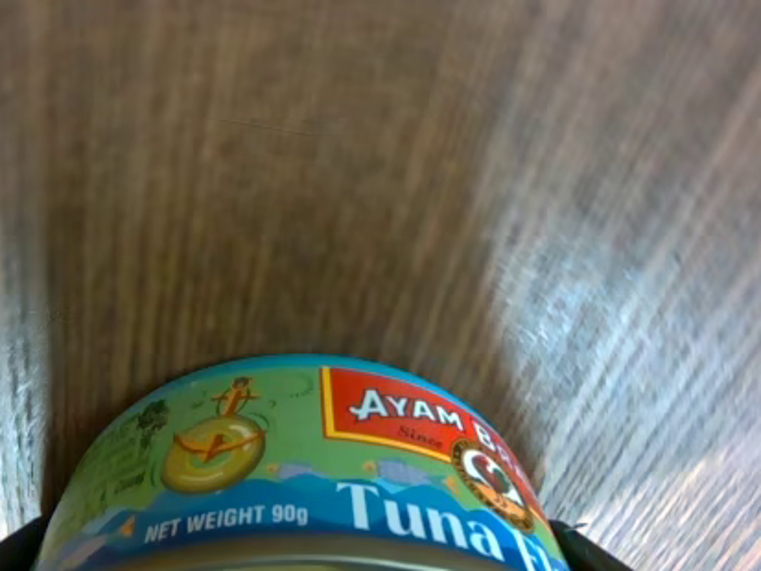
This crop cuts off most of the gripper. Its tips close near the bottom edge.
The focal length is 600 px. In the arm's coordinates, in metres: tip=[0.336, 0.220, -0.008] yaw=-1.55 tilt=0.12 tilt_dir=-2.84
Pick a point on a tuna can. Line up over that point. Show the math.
Tuna can: at (297, 522)
Spot straight below the gripper: (303, 521)
Gap right in the image ≈ -0.001 m
Gap up in the image ≈ 0.032 m
Image right, in the arm's axes = (cos(yaw), sin(yaw)) = (cos(-1.55), sin(-1.55)) = (0.021, -1.000)
Image up, in the arm's axes = (-sin(yaw), cos(yaw)) = (1.000, 0.021)
Move = gap right × image right + gap up × image up = -0.001 × (0.021, -1.000) + 0.032 × (1.000, 0.021) = (0.032, 0.002) m
Target = tip + move = (0.336, 0.220) + (0.032, 0.002) = (0.368, 0.222) m
Distance to move = √(0.032² + 0.002²) = 0.032 m
Lined up before moving (within 0.02 m)? 0.032 ≥ 0.02, so no
